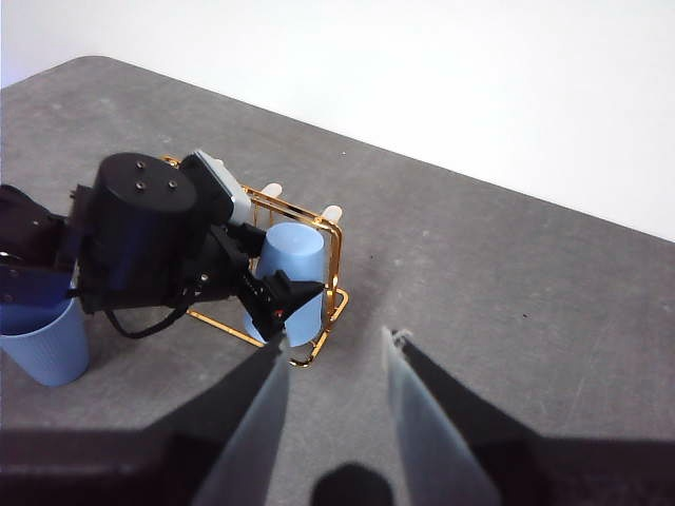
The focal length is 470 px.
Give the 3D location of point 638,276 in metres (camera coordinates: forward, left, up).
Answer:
(0.719, -0.440, -0.038)

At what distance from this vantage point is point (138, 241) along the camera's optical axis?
0.972 feet

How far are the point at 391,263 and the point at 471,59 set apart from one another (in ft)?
1.13

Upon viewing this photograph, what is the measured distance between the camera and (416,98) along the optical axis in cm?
81.4

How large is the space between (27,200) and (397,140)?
0.67 m

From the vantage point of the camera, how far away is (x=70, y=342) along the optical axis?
1.537 ft

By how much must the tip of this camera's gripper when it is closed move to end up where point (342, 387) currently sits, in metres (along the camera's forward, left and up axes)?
(0.403, 0.004, -0.128)

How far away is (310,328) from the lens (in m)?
0.51

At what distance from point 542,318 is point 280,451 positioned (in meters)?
0.38

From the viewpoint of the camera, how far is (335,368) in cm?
55.2

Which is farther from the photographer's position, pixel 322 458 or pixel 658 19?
pixel 658 19

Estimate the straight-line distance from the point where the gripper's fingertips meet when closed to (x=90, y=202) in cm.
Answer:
22.6

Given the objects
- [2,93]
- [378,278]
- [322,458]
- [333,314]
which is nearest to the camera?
[322,458]

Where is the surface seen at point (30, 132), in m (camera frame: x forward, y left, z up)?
(0.795, 0.526, 0.199)

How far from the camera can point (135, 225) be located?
0.29 m

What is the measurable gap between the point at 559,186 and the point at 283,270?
0.61 metres

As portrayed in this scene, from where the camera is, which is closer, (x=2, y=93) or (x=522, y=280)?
(x=522, y=280)

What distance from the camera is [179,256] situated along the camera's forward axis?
1.063 ft

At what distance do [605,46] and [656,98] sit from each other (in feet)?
0.34

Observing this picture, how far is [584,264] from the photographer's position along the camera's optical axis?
0.72m

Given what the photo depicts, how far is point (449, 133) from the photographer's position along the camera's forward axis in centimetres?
83.0

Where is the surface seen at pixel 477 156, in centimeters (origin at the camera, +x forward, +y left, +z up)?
(83.8, -23.1, 16.7)

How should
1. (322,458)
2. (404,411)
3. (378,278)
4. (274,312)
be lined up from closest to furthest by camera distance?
(404,411), (274,312), (322,458), (378,278)

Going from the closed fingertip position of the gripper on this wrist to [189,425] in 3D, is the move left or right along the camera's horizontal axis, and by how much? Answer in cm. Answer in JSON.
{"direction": "left", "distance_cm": 2.6}

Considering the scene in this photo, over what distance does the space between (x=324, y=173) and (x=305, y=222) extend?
362 mm

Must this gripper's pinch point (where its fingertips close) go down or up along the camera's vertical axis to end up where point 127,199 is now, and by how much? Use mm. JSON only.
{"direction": "up", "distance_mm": 56}

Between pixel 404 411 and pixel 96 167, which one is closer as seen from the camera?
pixel 404 411
